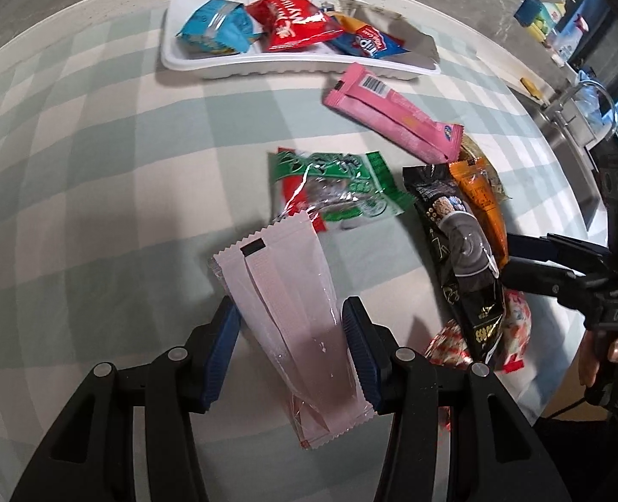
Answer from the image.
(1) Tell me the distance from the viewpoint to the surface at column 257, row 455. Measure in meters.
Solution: 0.103
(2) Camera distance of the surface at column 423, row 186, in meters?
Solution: 0.152
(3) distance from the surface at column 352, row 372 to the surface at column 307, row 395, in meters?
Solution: 0.022
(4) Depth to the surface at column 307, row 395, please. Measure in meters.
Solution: 0.104
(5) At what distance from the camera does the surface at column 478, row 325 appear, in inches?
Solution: 5.3
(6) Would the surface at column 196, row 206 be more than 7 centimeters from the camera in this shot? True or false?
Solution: true
